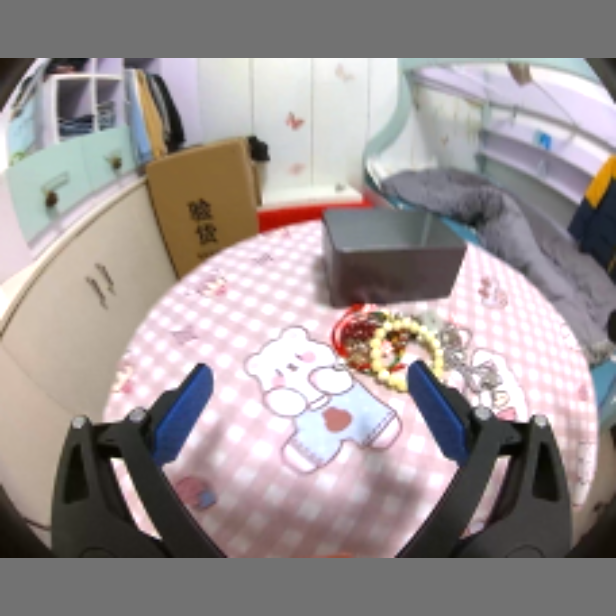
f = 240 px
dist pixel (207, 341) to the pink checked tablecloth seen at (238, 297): 65 mm
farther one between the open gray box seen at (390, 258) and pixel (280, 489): The open gray box seen at (390, 258)
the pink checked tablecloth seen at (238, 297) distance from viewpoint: 258 mm
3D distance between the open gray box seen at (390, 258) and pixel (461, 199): 1153 mm
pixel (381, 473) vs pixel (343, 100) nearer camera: Pixel (381, 473)
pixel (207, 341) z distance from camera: 214 mm
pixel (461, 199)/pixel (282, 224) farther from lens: Pixel (282, 224)
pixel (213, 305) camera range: 249 mm
